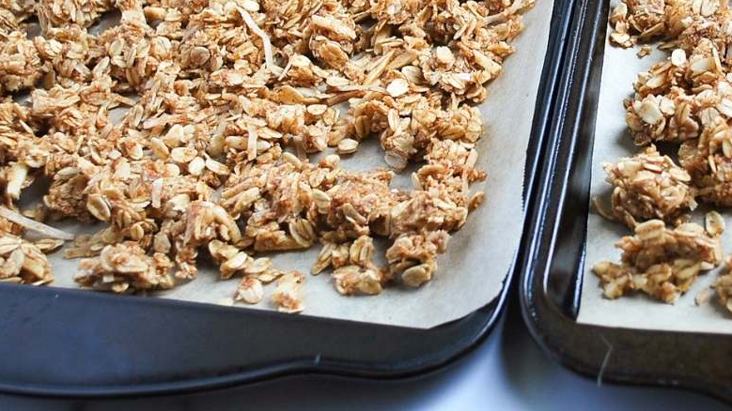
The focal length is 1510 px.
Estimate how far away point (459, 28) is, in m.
0.643
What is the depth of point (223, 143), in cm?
62.6
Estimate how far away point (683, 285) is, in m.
0.550
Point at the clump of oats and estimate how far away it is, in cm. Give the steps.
Location: (661, 259)
Opposite edges: (601, 282), (723, 231)
Size in pixels = √((723 − 601)² + (282 − 231)²) = 132 px
Physical size ≈ 4.8 cm
Distance from the camera = focal length × physical size / size in pixels = 1510 × 4.8 / 132 = 54.9 cm
